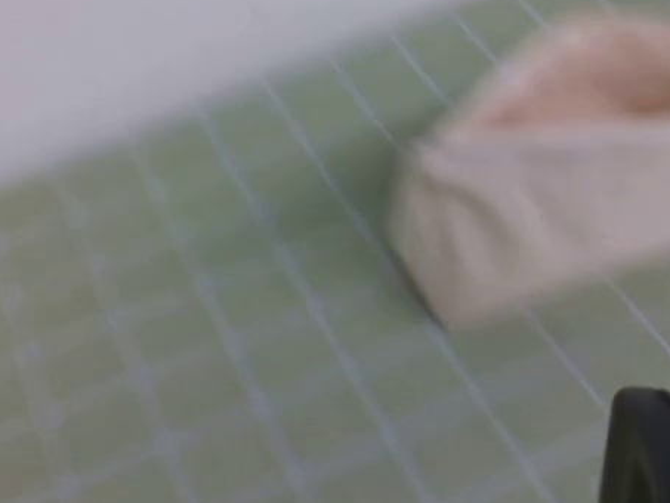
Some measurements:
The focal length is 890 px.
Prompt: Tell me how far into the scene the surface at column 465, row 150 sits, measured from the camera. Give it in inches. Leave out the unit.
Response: 14.9

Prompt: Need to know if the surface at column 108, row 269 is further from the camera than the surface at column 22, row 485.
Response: Yes.

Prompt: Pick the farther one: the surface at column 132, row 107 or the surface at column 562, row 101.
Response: surface at column 132, row 107

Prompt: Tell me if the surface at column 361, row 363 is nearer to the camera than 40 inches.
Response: Yes.

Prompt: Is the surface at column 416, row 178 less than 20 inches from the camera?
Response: Yes.

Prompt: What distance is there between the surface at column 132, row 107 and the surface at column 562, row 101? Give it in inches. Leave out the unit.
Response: 10.8

